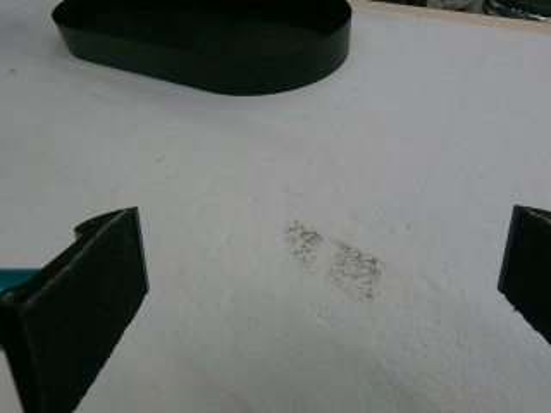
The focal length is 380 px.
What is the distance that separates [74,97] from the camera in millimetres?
297

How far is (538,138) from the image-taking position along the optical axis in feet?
0.71

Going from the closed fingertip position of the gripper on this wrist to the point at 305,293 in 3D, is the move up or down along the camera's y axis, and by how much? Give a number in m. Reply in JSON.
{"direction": "down", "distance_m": 0.030}

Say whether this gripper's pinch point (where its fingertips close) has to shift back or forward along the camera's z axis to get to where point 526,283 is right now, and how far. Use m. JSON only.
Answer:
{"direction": "back", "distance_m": 0.028}

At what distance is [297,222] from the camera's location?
0.611ft

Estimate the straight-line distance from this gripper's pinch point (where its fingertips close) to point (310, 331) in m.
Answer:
0.06

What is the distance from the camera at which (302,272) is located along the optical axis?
0.17 metres

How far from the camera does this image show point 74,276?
0.212 ft

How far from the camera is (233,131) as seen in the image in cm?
24.5

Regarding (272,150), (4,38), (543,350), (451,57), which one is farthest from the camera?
(4,38)

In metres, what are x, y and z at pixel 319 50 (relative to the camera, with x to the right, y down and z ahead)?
(0.032, -0.112, 0.267)

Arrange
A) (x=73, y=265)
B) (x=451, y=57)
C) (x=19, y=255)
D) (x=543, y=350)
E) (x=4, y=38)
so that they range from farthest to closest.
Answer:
1. (x=4, y=38)
2. (x=451, y=57)
3. (x=19, y=255)
4. (x=543, y=350)
5. (x=73, y=265)

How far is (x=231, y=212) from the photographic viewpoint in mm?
194

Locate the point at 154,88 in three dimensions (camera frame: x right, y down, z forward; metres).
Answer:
(-0.095, -0.093, 0.295)

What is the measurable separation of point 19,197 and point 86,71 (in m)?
0.16

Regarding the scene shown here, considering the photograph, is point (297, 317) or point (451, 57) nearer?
point (297, 317)

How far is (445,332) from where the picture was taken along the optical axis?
14.1cm

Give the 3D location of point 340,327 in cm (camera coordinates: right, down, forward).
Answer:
(2.5, 4.8, 14.6)

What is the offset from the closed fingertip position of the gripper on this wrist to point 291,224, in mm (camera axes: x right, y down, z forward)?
(-3, 3, 73)

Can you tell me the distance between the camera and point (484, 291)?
0.15 metres

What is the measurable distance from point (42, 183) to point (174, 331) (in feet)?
0.46

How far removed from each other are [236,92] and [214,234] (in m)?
0.13

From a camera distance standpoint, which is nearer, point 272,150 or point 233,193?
point 233,193

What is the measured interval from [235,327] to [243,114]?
0.16 meters

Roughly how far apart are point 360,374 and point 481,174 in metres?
0.13

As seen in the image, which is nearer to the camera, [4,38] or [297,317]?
[297,317]

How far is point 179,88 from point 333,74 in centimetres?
11.9
